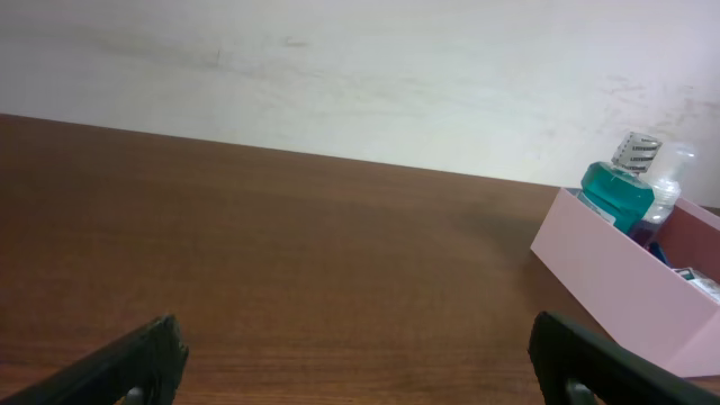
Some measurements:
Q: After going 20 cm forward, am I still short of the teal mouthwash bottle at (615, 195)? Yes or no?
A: Yes.
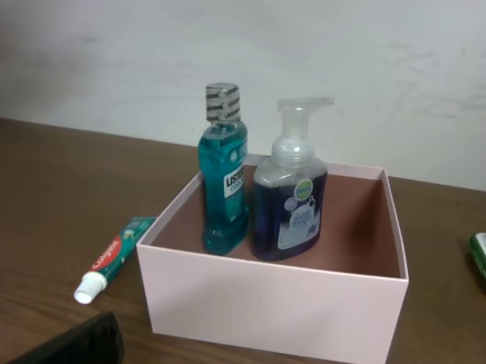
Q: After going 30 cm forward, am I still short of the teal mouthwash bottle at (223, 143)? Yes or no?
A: No.
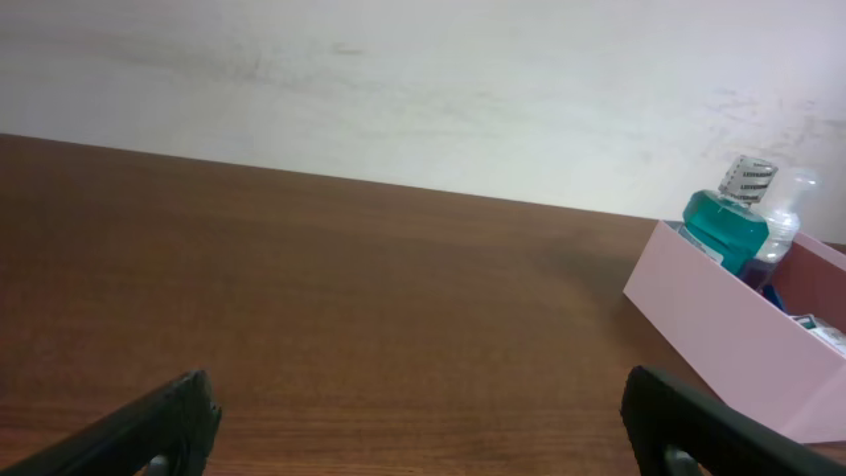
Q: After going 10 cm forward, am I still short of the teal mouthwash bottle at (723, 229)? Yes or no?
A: Yes.
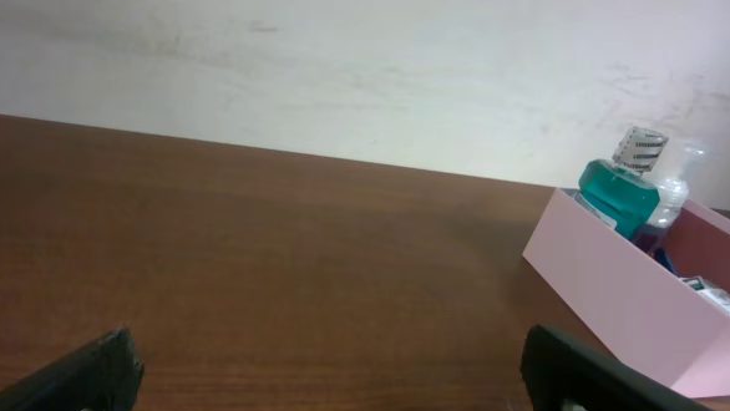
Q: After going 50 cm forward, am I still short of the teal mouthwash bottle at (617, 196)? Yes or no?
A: No.
